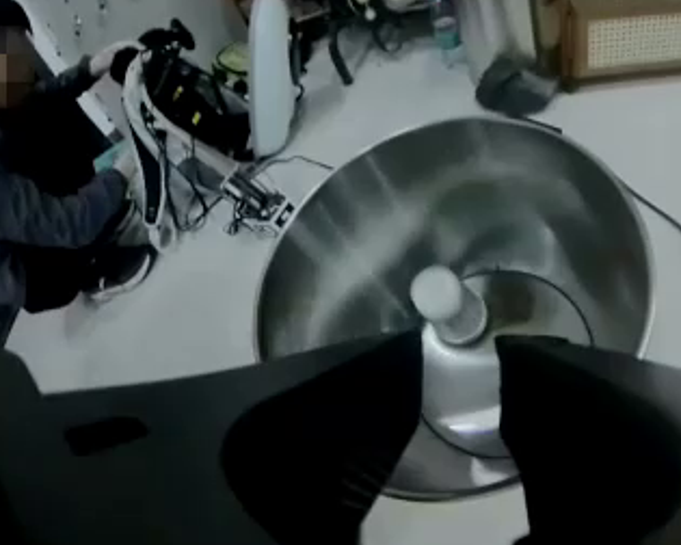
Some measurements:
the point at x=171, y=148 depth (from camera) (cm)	81
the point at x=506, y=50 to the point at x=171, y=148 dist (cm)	84
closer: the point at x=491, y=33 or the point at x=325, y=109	point at x=491, y=33
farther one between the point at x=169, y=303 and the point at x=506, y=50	point at x=169, y=303
